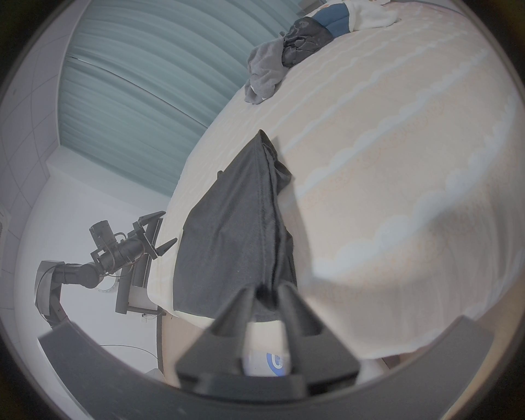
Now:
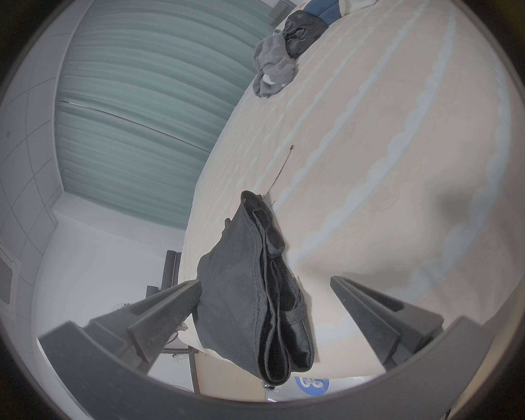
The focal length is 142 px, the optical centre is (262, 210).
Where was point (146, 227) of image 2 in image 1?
[134, 190]
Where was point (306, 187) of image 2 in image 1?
hidden
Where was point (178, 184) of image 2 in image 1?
[172, 153]
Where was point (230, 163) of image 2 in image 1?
[210, 157]
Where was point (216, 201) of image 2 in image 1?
[193, 188]
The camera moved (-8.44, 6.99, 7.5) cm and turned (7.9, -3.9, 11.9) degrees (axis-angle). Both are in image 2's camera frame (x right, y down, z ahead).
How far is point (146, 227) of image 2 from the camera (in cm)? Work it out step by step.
Match in image 1: (134, 190)
Lens distortion: too large to triangulate
Depth by eye ≈ 198.8 cm
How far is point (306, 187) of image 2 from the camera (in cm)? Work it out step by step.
Match in image 1: hidden, so can't triangulate
Depth by eye ≈ 15.4 cm
